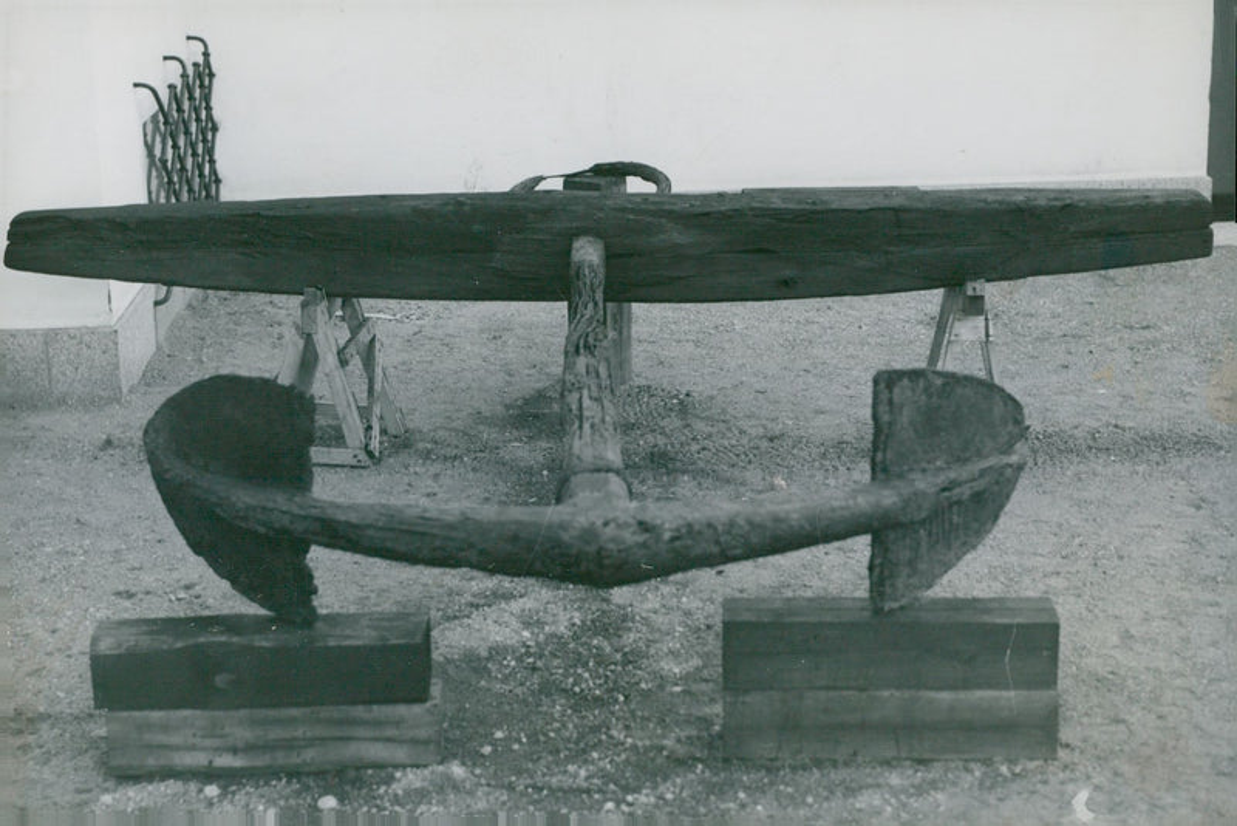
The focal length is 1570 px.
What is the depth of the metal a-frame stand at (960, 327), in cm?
521.5
